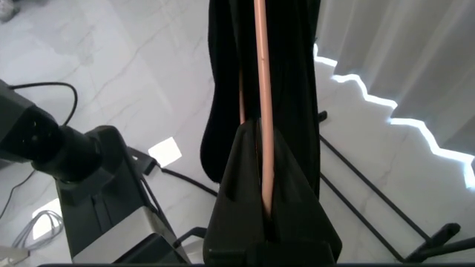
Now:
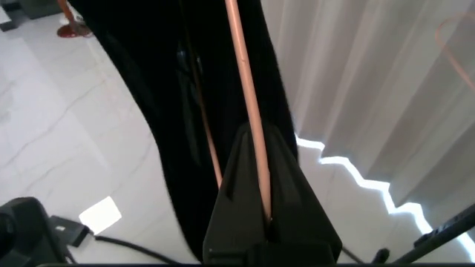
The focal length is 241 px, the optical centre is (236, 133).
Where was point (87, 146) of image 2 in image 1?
[154, 88]
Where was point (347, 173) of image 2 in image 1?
[422, 137]
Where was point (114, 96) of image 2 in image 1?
[178, 41]
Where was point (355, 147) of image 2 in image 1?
[438, 109]
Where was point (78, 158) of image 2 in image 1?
[146, 99]
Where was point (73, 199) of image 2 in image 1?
[143, 135]
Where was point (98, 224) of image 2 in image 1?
[163, 159]
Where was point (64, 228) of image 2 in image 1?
[137, 158]
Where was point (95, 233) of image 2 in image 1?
[161, 166]
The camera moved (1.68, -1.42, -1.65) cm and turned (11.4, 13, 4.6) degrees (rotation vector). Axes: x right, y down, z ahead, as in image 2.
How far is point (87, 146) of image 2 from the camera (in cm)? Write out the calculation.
Same point in image 1: (154, 88)
Lens distortion: small
With the camera's turn undone = (154, 88) rotated by (-11.4, -13, -4.6) degrees = (87, 144)
Shift in y = 144 − 146 = -2 px, too small to triangulate
Depth ≈ 152.1 cm
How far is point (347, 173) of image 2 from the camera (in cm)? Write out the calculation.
Same point in image 1: (422, 137)
Lens distortion: small
With the camera's turn undone = (422, 137) rotated by (-11.4, -13, -4.6) degrees = (350, 171)
Shift in x = 350 − 347 = 3 px, too small to triangulate
Depth ≈ 133.2 cm
